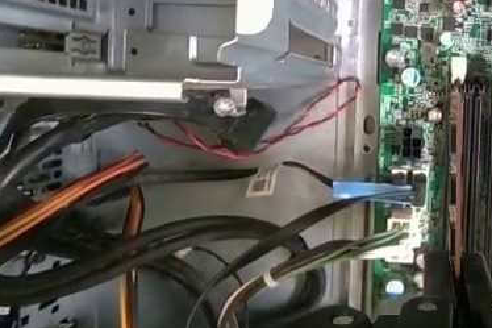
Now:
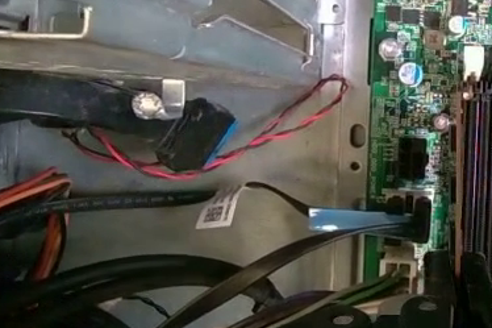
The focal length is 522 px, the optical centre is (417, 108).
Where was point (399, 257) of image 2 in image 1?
[401, 217]
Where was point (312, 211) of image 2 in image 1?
[334, 183]
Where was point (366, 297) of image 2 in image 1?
[376, 245]
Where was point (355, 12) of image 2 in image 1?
[366, 27]
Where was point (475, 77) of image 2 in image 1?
[460, 80]
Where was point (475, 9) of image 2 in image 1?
[461, 26]
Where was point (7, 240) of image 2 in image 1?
[94, 206]
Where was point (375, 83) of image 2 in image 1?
[383, 84]
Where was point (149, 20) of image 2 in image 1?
[260, 67]
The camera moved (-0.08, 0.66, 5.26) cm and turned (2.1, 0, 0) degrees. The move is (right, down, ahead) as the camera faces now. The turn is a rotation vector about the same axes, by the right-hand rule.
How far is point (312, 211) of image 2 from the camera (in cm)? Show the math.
Same point in image 1: (334, 183)
Lens distortion: small
Corrected for the turn = (334, 183) rotated by (-2.1, 0, 0) degrees = (334, 203)
Parallax in x = 334 - 312 = 22 px
Pixels from centre = 334 - 417 = -83 px
Depth = (focal length * move right - pixels from centre * move ahead) / parallax = (522 * (-0.08) - (-83) * 5.26) / 22 = (-41.76 - (-436.58)) / 22 = 394.82 / 22 = 17.9 cm
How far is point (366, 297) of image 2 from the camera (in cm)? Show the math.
Same point in image 1: (376, 245)
Lens distortion: small
Corrected for the turn = (376, 245) rotated by (-2.1, 0, 0) degrees = (376, 266)
Parallax in y = 266 - 297 = -31 px
Pixels from centre = 266 - 108 = 158 px
Depth = (focal length * move down - pixels from centre * move ahead) / parallax = (522 * 0.66 - 158 * 5.26) / (-31) = (344.52 - 831.08) / (-31) = -486.56 / (-31) = 15.7 cm
